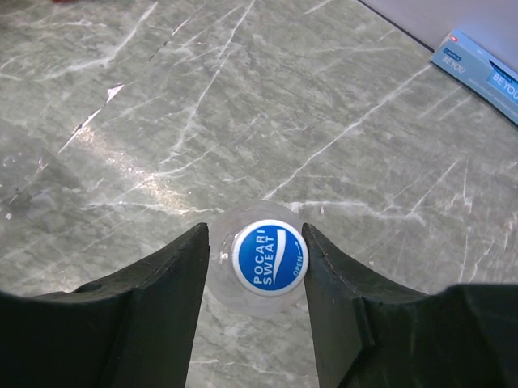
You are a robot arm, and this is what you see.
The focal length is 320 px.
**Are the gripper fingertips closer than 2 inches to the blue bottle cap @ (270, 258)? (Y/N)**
Y

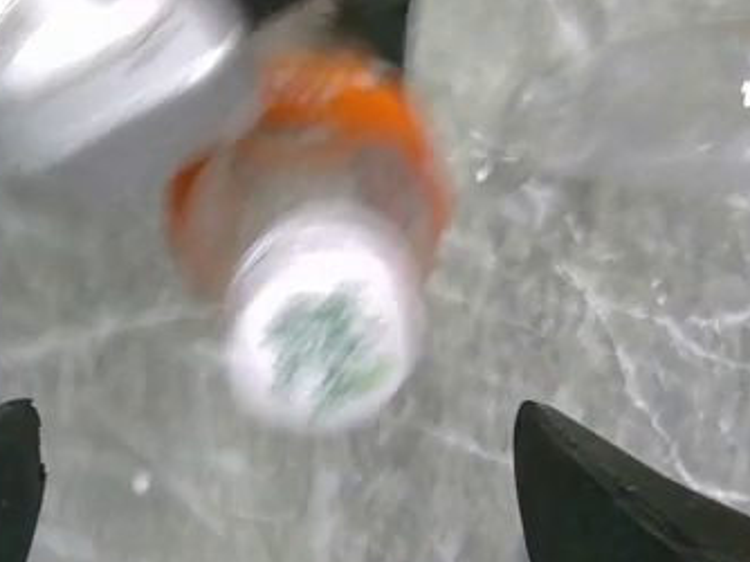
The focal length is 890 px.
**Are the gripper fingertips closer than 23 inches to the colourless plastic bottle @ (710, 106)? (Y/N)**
Y

